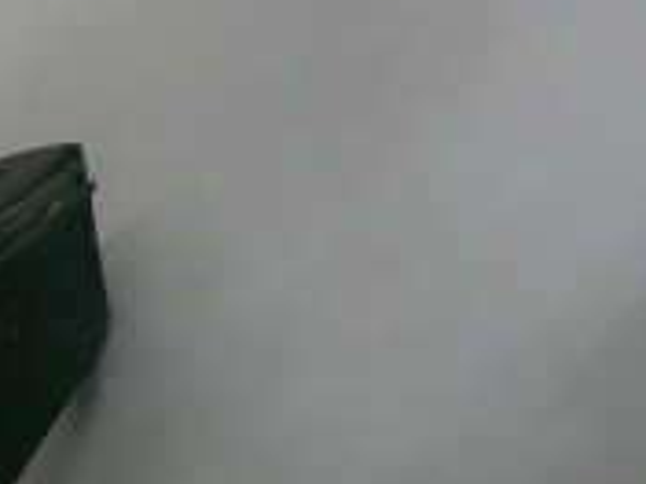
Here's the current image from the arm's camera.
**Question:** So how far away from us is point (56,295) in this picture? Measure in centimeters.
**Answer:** Roughly 8.2 centimetres

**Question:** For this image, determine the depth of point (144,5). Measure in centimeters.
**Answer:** Roughly 11.9 centimetres

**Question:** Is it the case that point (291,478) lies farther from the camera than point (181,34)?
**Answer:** No

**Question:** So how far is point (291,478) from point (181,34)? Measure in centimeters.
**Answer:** Roughly 6.4 centimetres

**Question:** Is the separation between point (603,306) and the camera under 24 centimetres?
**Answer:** Yes

